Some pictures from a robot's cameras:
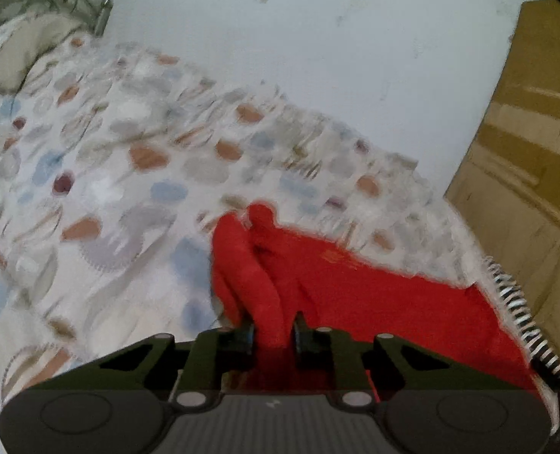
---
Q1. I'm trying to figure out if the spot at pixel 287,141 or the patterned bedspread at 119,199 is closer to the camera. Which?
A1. The patterned bedspread at 119,199 is nearer.

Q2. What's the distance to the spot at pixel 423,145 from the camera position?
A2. It's 1406 mm away.

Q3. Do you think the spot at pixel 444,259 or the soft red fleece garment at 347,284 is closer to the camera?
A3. The soft red fleece garment at 347,284.

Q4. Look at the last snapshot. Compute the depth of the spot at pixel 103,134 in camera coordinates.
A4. Its depth is about 345 mm.

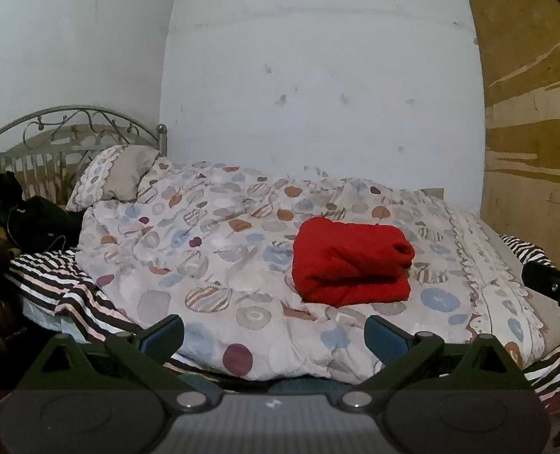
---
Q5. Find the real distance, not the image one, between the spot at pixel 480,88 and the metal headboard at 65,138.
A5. My estimate is 2535 mm.

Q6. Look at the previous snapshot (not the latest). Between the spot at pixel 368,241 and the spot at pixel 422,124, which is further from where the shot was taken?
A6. The spot at pixel 422,124 is further away.

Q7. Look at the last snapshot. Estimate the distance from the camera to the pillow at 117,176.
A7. Close to 915 mm.

